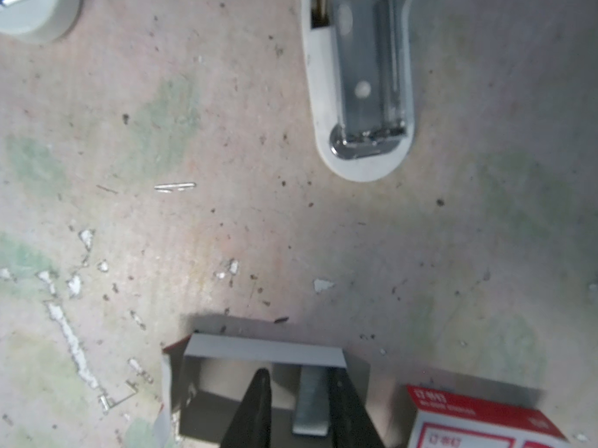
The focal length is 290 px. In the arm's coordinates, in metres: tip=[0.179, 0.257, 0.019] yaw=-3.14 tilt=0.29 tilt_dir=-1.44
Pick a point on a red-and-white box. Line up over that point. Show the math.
Red-and-white box: at (464, 428)
Where the gripper would land: (293, 383)
Offset right in the image: about 0.054 m
Offset up in the image: about -0.012 m
Image right, in the arm's axes = (cos(yaw), sin(yaw)) = (cos(-3.14), sin(-3.14)) = (-1.000, -0.002)
Image up, in the arm's axes = (-sin(yaw), cos(yaw)) = (0.002, -1.000)
Move = offset right * image right + offset up * image up = 0.054 * (-1.000, -0.002) + (-0.012) * (0.002, -1.000) = (-0.054, 0.012) m
New position = tip + move = (0.179, 0.257) + (-0.054, 0.012) = (0.125, 0.269) m
Distance to move = sqrt((-0.054)^2 + 0.012^2) = 0.055 m
Already lined up (within 0.02 m)? 0.055 >= 0.02, so no
